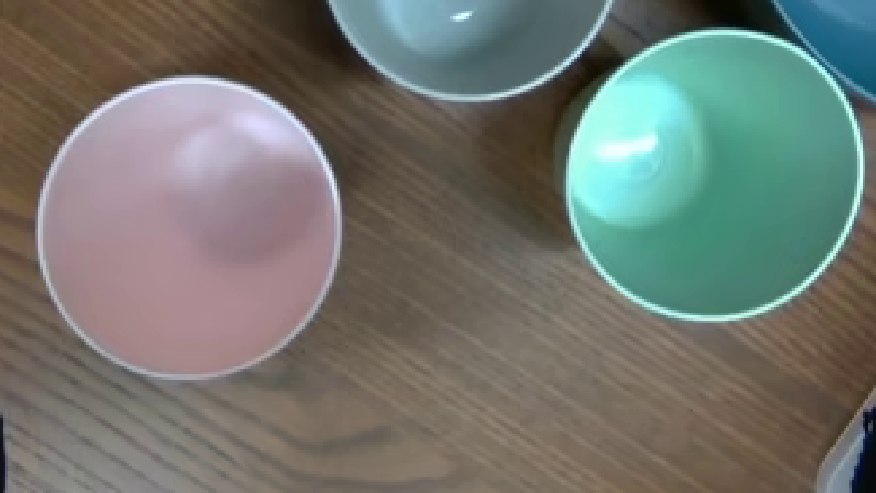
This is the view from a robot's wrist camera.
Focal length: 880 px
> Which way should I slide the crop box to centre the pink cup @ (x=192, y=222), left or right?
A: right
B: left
B
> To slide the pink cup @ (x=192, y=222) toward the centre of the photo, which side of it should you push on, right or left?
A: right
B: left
B
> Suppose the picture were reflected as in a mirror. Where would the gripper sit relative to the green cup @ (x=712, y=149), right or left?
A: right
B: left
A
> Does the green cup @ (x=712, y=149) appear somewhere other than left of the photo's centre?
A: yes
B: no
A
